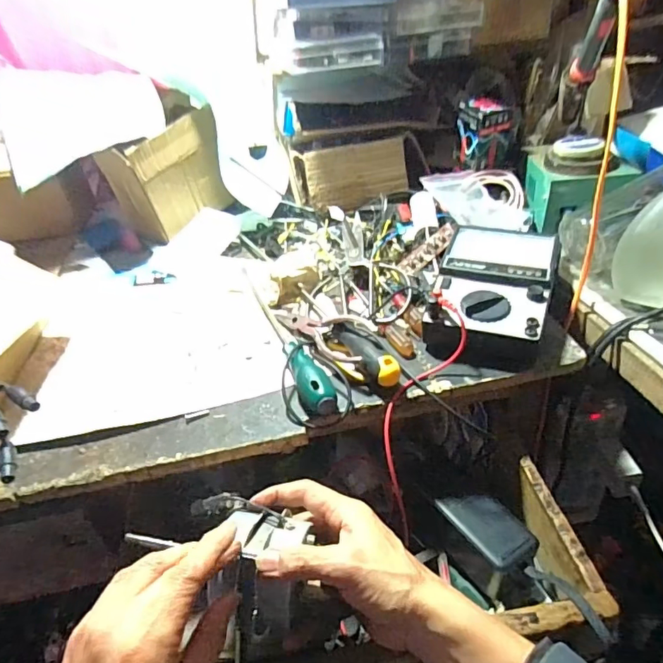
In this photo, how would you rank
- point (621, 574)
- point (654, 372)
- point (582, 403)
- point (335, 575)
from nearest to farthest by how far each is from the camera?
1. point (335, 575)
2. point (654, 372)
3. point (582, 403)
4. point (621, 574)

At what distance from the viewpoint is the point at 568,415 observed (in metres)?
0.547

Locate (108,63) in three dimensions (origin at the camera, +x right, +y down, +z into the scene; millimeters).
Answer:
(-367, -442, 819)

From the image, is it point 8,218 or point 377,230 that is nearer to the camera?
point 377,230

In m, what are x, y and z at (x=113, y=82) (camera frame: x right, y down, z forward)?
(-0.364, -0.414, 0.827)

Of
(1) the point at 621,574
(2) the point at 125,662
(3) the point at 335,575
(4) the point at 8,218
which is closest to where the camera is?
(2) the point at 125,662

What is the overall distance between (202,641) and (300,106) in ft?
2.056

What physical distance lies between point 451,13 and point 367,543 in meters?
0.592

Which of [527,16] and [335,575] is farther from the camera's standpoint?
[527,16]

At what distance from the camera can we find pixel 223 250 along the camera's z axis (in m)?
0.676

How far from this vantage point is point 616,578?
62.5 centimetres

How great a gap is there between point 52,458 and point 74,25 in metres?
0.691

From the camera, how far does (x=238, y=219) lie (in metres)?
0.711

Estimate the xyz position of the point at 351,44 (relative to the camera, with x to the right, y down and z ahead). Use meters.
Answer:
(0.023, -0.333, 0.574)

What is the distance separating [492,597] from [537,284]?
0.947 ft

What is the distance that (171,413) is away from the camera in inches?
18.19

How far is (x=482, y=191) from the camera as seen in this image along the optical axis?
0.639 meters

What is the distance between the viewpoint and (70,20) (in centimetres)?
76.4

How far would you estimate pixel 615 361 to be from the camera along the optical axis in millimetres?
477

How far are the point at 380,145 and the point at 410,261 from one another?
18.3 centimetres

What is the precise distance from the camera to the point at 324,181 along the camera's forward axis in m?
0.679

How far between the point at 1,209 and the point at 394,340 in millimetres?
619

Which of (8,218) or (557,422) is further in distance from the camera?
(8,218)
